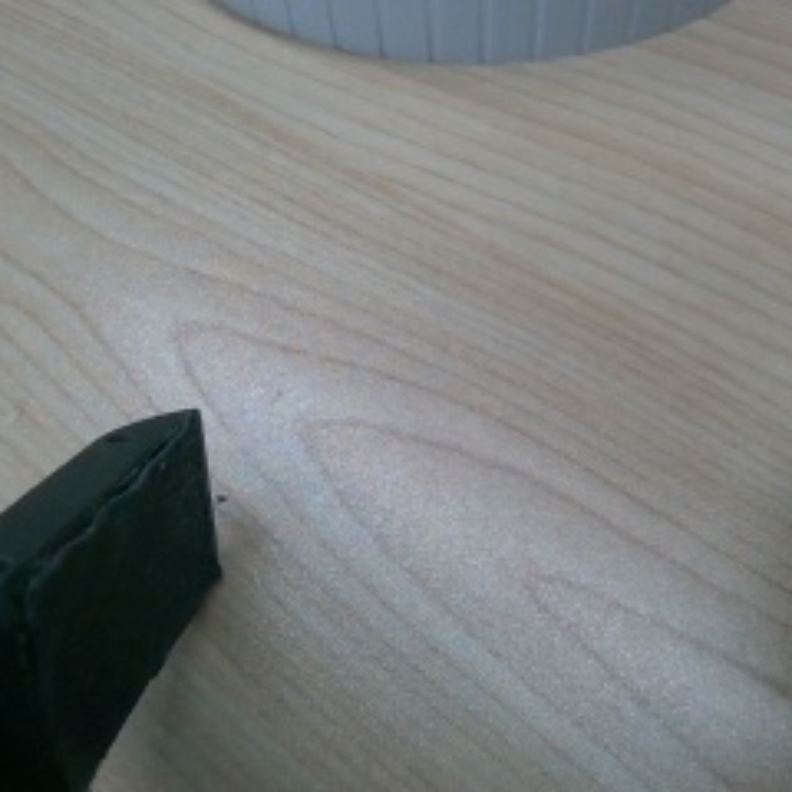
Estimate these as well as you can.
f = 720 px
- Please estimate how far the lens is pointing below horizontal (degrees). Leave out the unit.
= 61
